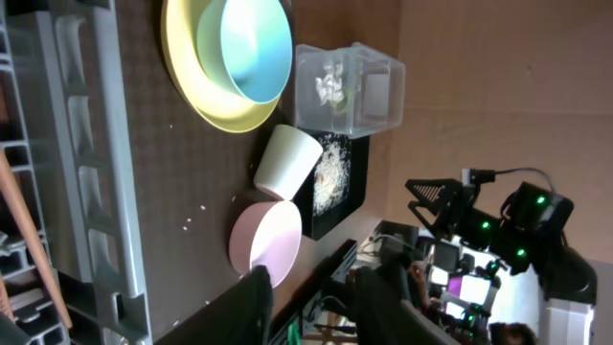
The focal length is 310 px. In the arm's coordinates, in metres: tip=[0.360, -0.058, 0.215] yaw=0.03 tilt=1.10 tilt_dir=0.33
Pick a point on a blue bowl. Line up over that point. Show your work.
Blue bowl: at (243, 34)
Spot straight below the gripper: (12, 193)
Offset right in the picture ≈ 0.213 m
Offset up in the picture ≈ 0.135 m
Picture right, in the arm's axes = (cos(yaw), sin(yaw)) = (cos(0.03), sin(0.03)) = (1.000, 0.030)
Picture up, in the arm's axes = (-sin(yaw), cos(yaw)) = (-0.030, 1.000)
Move = offset right × picture right + offset up × picture up = 0.213 × (1.000, 0.030) + 0.135 × (-0.030, 1.000) = (0.209, 0.141) m
Target = tip + move = (0.360, -0.058) + (0.209, 0.141) = (0.569, 0.083) m
Distance to move = √(0.209² + 0.141²) = 0.252 m
Lined up to begin with (within 0.02 m)? 0.252 ≥ 0.02, so no
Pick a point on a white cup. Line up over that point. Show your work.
White cup: at (294, 149)
Spot straight below the gripper: (12, 193)
Offset right in the picture ≈ 0.273 m
Offset up in the picture ≈ 0.002 m
Picture right, in the arm's axes = (cos(yaw), sin(yaw)) = (cos(0.03), sin(0.03)) = (1.000, 0.030)
Picture up, in the arm's axes = (-sin(yaw), cos(yaw)) = (-0.030, 1.000)
Move = offset right × picture right + offset up × picture up = 0.273 × (1.000, 0.030) + 0.002 × (-0.030, 1.000) = (0.273, 0.010) m
Target = tip + move = (0.360, -0.058) + (0.273, 0.010) = (0.633, -0.048) m
Distance to move = √(0.273² + 0.010²) = 0.273 m
Lined up to begin with (within 0.02 m)? 0.273 ≥ 0.02, so no
